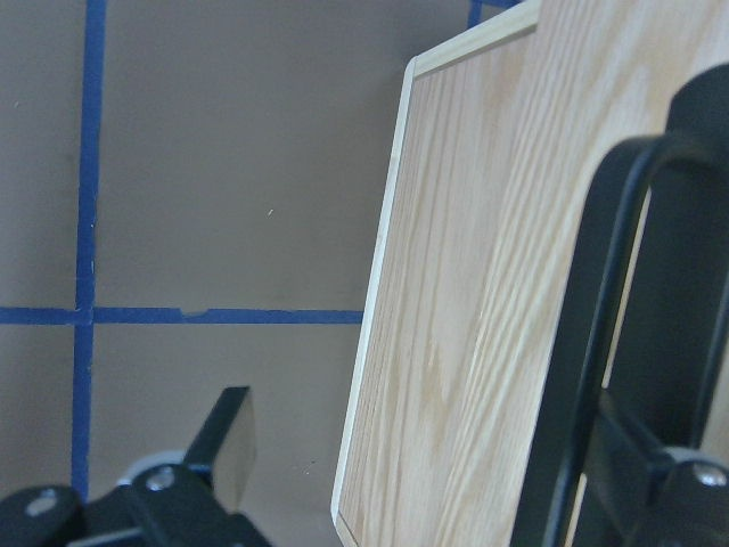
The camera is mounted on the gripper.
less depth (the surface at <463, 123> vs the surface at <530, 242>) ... surface at <530, 242>
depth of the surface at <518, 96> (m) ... 0.240
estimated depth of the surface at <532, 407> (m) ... 0.209
